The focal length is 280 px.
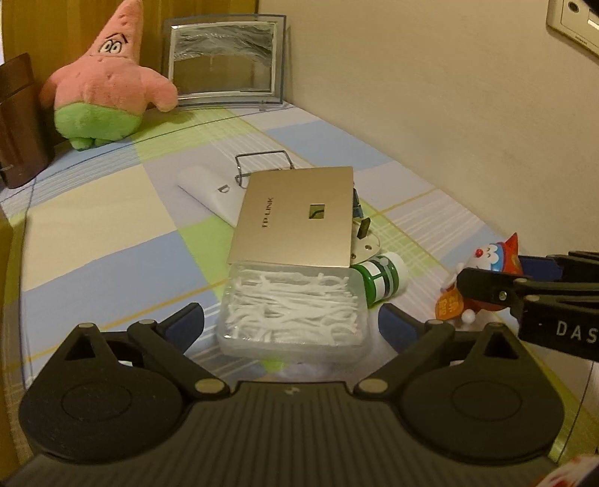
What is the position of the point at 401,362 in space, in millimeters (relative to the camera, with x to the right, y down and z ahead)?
(31, 35, 70)

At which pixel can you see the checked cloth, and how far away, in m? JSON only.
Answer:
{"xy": [113, 239], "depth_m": 0.215}

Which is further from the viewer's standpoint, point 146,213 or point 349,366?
point 146,213

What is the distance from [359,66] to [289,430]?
42.0 cm

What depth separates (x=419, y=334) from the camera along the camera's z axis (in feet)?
0.308

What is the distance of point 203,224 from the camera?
23.7 centimetres

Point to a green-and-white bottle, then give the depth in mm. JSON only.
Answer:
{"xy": [380, 277], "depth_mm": 175}

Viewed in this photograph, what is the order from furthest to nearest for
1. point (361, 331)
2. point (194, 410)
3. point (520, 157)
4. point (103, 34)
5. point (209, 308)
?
point (103, 34), point (520, 157), point (209, 308), point (361, 331), point (194, 410)

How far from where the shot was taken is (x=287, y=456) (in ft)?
0.130

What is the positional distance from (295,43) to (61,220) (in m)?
0.454

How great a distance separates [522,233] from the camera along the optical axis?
24.2cm

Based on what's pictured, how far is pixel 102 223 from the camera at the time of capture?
227 mm

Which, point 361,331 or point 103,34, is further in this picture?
point 103,34

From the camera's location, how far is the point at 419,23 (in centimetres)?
23.6

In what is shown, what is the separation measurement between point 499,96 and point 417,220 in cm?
17.2

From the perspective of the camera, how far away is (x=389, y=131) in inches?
13.85

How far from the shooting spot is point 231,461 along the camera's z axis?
0.037m

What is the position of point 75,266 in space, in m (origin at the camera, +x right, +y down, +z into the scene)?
(-0.187, 0.024, 0.188)

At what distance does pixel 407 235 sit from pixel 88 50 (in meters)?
0.513

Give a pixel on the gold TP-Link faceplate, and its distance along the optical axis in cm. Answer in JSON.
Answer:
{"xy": [295, 214], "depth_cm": 20.4}
